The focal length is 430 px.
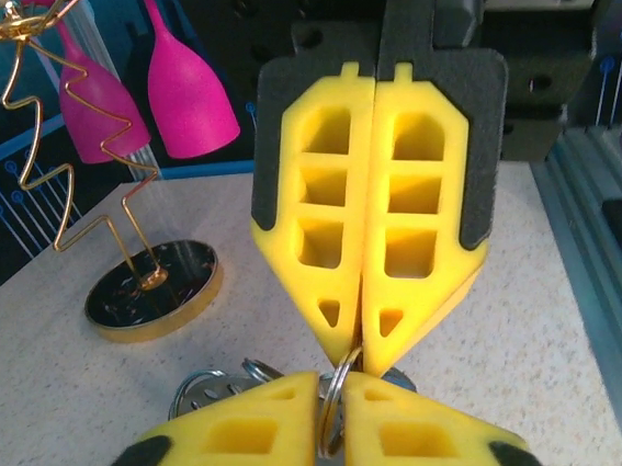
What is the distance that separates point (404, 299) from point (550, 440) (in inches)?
10.39

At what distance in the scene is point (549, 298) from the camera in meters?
0.37

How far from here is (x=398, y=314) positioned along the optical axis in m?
0.09

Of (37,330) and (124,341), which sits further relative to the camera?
(37,330)

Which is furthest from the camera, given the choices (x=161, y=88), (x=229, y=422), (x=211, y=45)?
(x=161, y=88)

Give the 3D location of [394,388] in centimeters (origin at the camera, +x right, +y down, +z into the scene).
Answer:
(1.6, 3.0, 8.0)

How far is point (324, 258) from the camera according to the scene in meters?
0.10

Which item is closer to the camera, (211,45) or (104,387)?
(211,45)

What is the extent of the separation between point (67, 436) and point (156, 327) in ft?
0.39

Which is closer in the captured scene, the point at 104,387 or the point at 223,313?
the point at 104,387

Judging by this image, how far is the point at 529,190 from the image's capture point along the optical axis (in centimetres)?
51.6

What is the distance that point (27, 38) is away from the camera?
0.35 meters

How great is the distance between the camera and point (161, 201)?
71.5 cm

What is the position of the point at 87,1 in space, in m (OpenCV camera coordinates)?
(-0.360, -0.372, 0.696)

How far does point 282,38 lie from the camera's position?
0.11 meters

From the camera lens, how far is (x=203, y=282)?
1.543 feet

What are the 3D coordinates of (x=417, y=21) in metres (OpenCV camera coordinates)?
(0.022, -0.043, 0.087)

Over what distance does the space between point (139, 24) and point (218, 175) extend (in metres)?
0.27

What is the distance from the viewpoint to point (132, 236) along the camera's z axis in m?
0.64

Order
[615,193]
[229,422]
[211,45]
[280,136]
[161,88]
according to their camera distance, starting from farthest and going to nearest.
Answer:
[615,193] > [161,88] > [211,45] > [280,136] > [229,422]

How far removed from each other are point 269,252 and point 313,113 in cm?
3.1

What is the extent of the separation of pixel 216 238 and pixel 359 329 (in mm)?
505
